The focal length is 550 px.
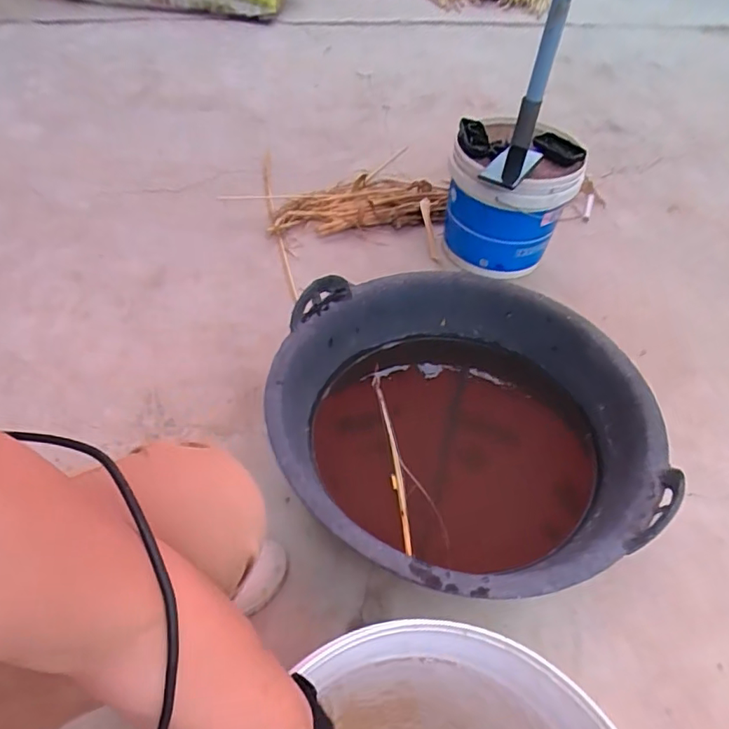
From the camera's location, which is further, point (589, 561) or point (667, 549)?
point (667, 549)

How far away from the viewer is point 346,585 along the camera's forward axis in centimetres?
74.0

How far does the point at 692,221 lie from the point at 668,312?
0.369 meters

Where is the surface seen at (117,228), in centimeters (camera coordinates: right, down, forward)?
(-56.2, -31.0, 125.4)

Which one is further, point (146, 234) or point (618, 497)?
point (146, 234)

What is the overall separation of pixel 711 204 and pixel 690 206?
52mm

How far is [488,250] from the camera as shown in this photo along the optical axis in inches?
44.83

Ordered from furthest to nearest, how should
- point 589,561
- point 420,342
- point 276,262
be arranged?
1. point 276,262
2. point 420,342
3. point 589,561

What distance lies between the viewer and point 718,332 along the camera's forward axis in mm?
1157

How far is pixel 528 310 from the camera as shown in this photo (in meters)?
0.905

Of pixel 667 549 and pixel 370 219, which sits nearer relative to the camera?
pixel 667 549

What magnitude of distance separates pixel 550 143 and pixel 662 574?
78.8 cm

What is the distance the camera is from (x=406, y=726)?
0.431 m

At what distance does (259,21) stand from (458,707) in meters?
2.102

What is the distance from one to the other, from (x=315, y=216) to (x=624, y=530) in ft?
2.906

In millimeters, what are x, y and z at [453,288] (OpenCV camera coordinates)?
(148, -126, 915)

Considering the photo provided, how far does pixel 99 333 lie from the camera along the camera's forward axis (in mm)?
1030

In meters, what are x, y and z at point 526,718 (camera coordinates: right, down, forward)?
(0.128, 0.279, 0.434)

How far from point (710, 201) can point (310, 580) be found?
138.3 cm

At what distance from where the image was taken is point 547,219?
1.070 meters

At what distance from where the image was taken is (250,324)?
1.113m

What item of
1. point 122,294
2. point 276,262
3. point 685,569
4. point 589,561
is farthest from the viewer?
point 276,262

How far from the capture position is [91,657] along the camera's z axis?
24.8cm
